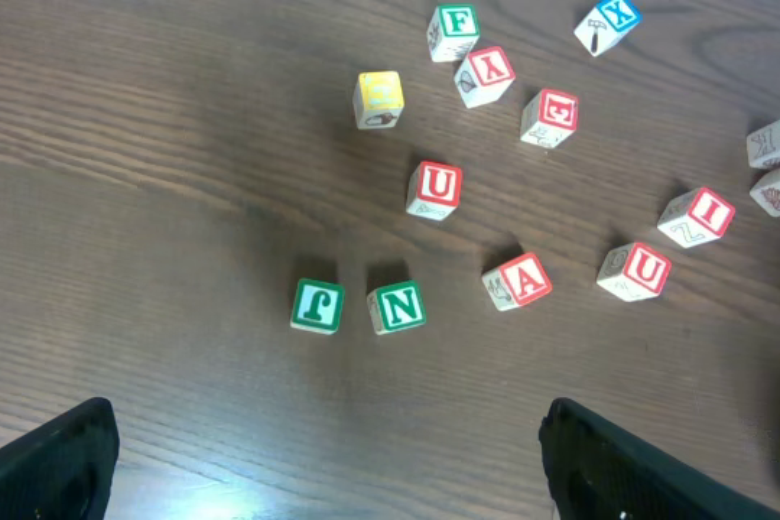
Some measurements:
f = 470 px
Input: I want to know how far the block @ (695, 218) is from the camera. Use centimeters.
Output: 34.5 cm
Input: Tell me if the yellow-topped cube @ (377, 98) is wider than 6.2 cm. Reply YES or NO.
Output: NO
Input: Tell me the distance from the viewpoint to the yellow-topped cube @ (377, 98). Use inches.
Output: 13.6 in
